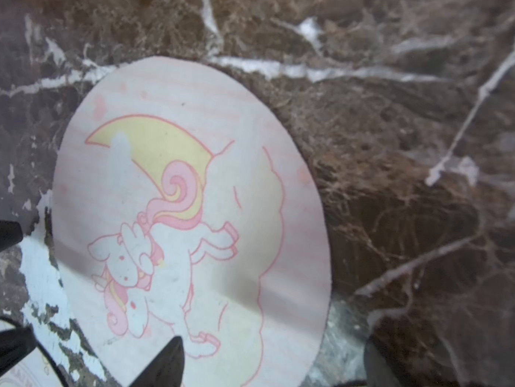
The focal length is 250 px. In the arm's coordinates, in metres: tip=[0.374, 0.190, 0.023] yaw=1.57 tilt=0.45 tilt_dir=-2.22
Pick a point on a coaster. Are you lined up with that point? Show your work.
Coaster: pixel (189, 230)
Where the gripper would land: (295, 302)
Error right in the image ≈ -0.055 m
Error up in the image ≈ 0.021 m
Image right, in the arm's axes = (cos(yaw), sin(yaw)) = (cos(1.57), sin(1.57)) = (0.001, 1.000)
Image up, in the arm's axes = (-sin(yaw), cos(yaw)) = (-1.000, 0.001)
Move = error right × image right + error up × image up = -0.055 × (0.001, 1.000) + 0.021 × (-1.000, 0.001) = (-0.021, -0.055) m
Target = tip + move = (0.374, 0.190) + (-0.021, -0.055) = (0.353, 0.135) m
Distance to move = √((-0.021)² + (-0.055)²) = 0.059 m
Lined up (within 0.02 m)? 0.059 ≥ 0.02, so no
